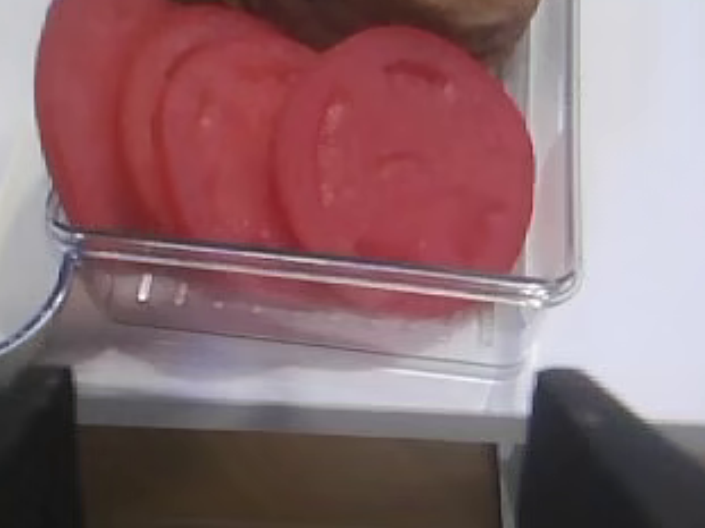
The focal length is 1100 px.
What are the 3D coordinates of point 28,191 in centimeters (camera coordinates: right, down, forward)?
(-9.8, -2.2, 33.2)

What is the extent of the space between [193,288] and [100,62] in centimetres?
6.4

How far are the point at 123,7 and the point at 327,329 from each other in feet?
0.339

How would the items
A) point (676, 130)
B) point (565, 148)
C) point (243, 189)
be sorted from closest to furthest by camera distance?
point (243, 189), point (565, 148), point (676, 130)

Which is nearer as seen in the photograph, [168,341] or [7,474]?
[7,474]

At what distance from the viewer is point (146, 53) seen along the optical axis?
293 mm

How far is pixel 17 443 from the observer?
104mm

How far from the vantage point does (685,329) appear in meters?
0.316

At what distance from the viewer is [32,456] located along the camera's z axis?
0.109 metres

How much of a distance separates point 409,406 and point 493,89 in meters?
0.095

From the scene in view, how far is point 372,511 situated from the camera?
3.863ft

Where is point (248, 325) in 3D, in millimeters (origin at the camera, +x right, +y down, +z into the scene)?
(-29, 17, 302)

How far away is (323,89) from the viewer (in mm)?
299

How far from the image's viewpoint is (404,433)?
310mm

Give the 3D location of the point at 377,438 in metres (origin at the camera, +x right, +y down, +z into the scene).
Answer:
(0.007, 0.049, 0.312)

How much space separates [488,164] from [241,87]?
0.074 meters

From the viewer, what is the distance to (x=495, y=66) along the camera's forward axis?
0.340 meters

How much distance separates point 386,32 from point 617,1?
0.376 feet

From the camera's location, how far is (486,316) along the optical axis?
30.8 centimetres

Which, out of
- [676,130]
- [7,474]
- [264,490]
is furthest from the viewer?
[264,490]

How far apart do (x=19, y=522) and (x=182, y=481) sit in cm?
111.4

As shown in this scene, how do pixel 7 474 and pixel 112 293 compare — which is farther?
pixel 112 293
